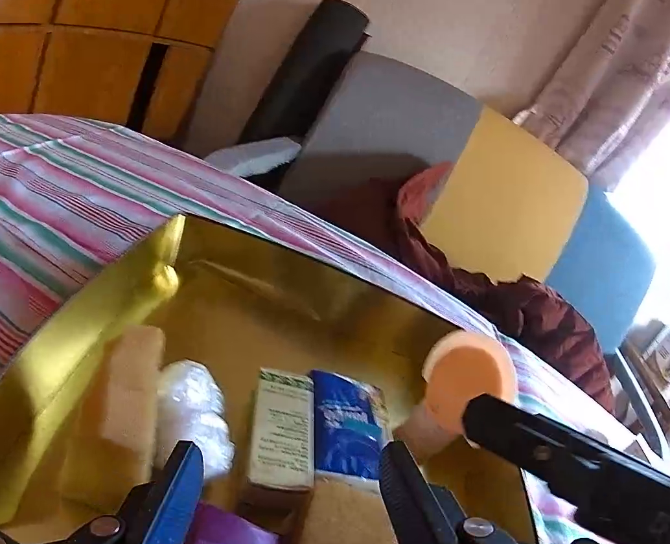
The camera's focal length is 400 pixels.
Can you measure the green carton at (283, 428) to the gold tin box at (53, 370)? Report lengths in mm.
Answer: 123 millimeters.
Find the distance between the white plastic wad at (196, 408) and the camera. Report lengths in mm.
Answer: 163 millimeters.
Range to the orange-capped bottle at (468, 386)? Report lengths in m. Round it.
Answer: 0.23 meters.
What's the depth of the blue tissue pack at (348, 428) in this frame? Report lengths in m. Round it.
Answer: 0.20 meters.
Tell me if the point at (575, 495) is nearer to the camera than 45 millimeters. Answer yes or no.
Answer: No.
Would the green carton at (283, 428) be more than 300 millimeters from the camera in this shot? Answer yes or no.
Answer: No.
